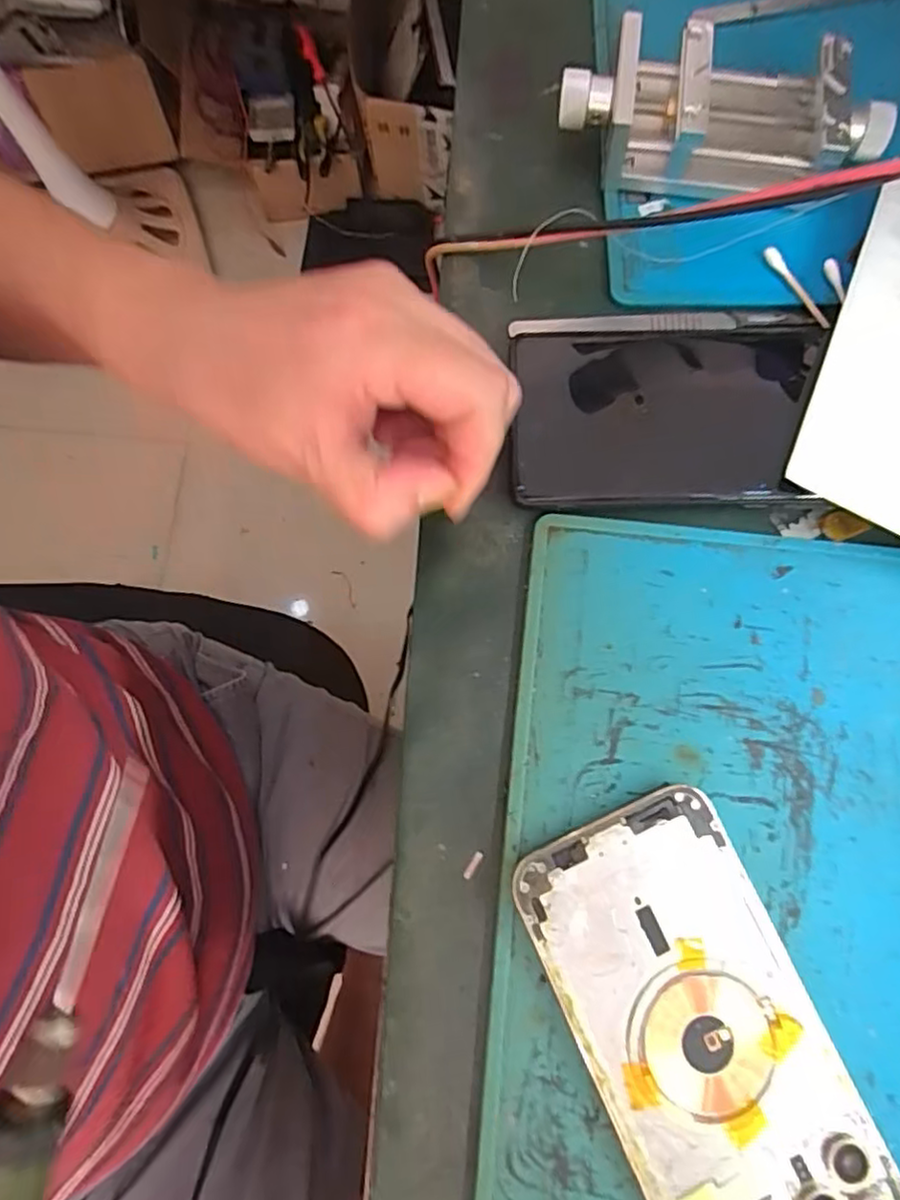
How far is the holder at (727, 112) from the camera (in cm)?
28.2
